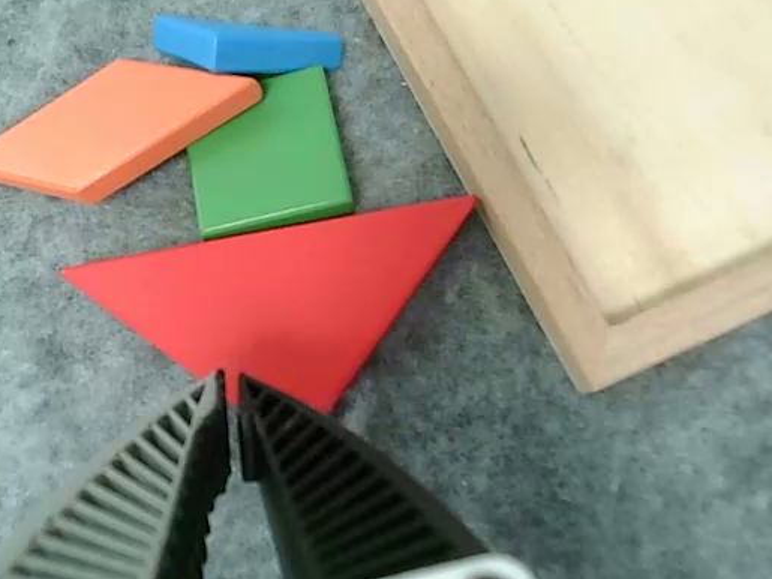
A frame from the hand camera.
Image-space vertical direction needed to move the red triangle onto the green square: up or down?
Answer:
up
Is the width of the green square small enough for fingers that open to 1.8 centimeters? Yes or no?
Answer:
no
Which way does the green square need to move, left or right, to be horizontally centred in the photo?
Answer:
right
